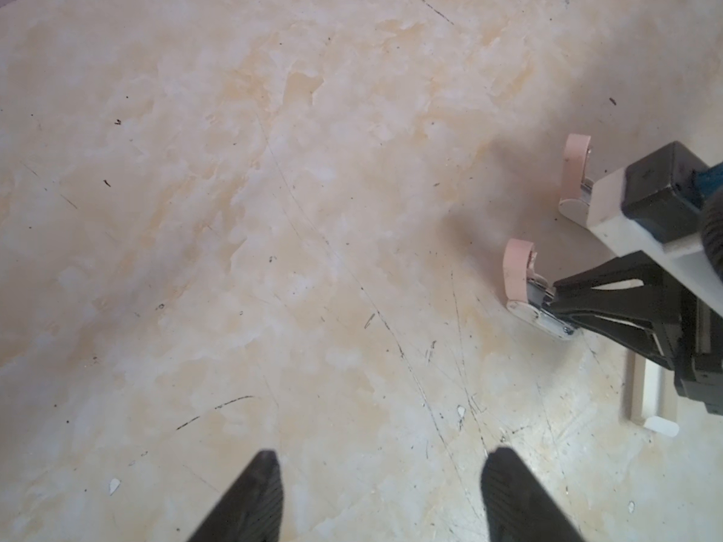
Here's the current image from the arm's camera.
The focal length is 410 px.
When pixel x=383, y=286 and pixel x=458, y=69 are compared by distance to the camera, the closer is pixel x=383, y=286.
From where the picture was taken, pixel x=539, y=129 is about 380 millimeters away.
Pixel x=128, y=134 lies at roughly 317 millimeters from the camera.
